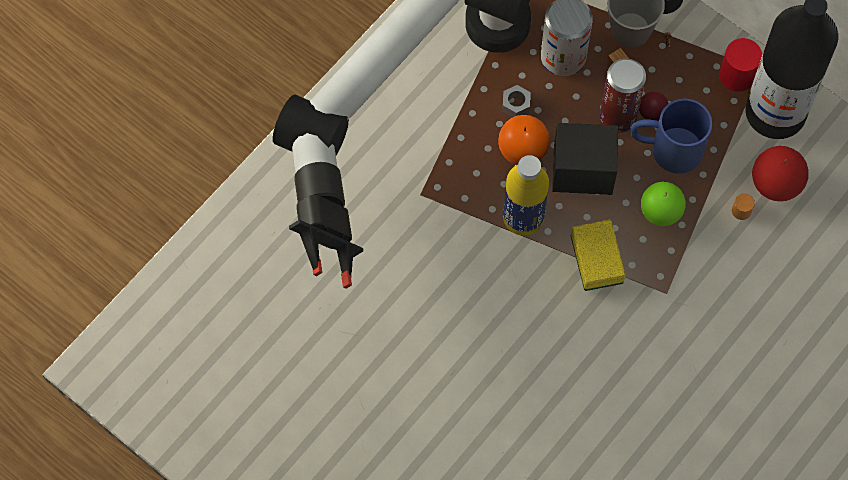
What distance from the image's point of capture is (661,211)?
2.71 metres

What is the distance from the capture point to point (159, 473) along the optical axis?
2.63m

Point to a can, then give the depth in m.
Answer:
(566, 36), 2.729 m

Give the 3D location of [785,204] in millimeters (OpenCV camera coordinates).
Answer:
(507, -50, 2767)

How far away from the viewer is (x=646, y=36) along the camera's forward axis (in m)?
2.83

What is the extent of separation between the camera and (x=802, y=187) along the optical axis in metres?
2.73

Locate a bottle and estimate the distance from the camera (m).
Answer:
[791,69], 2.609 m

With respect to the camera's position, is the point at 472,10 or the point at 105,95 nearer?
the point at 472,10

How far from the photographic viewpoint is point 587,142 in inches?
106.81

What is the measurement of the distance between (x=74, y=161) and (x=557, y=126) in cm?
124.5

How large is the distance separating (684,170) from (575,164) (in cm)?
17.5

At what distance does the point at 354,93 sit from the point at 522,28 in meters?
0.34

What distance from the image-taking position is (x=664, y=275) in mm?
2725

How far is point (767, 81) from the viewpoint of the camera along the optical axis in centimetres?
267.8

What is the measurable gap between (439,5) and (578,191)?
0.34 meters

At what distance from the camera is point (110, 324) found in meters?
2.70

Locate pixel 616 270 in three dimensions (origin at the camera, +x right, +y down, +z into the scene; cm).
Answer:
(26.3, 4.2, 269.5)

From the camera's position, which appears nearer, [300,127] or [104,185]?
[300,127]

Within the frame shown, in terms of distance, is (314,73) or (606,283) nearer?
(606,283)
